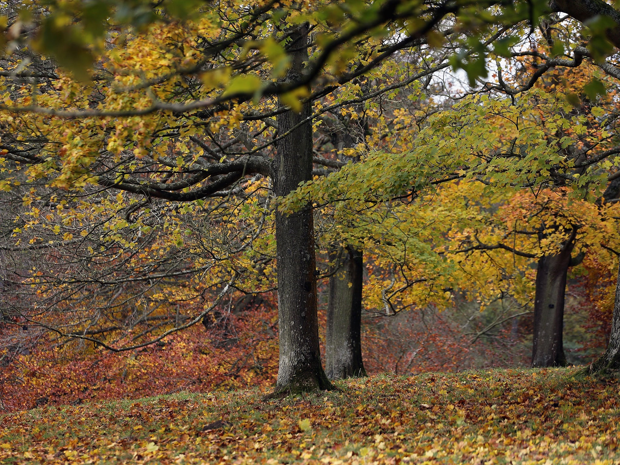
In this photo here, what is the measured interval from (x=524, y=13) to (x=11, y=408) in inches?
1015

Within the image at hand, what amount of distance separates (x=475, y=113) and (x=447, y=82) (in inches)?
396

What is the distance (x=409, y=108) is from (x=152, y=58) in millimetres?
18952

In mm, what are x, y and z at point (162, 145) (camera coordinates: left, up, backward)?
(1646, 974, -12039)

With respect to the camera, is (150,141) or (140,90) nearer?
(140,90)

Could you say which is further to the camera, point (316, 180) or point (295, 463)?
point (316, 180)

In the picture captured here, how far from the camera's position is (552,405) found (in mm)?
12844

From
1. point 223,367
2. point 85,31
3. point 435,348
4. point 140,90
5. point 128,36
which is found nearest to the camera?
point 85,31

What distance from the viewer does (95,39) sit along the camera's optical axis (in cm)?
440

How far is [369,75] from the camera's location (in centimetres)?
1719

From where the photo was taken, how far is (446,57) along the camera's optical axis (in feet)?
52.2

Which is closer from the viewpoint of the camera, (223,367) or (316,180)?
(316,180)

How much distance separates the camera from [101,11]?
3.92 m

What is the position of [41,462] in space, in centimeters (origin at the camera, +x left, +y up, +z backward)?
(249, -214, -1002)

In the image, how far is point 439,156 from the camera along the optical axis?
15.4m

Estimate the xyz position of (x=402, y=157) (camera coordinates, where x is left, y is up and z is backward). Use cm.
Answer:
(-133, 108, -1552)

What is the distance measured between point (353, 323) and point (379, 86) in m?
7.19

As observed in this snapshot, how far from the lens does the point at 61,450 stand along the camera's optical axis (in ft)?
37.4

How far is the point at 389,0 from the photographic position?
4.78 m

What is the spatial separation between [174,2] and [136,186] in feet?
41.8

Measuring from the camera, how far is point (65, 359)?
31625 millimetres

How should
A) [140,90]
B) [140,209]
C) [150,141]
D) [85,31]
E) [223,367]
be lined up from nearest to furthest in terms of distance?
[85,31] < [140,90] < [150,141] < [140,209] < [223,367]

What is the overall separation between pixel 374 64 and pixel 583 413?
4516mm
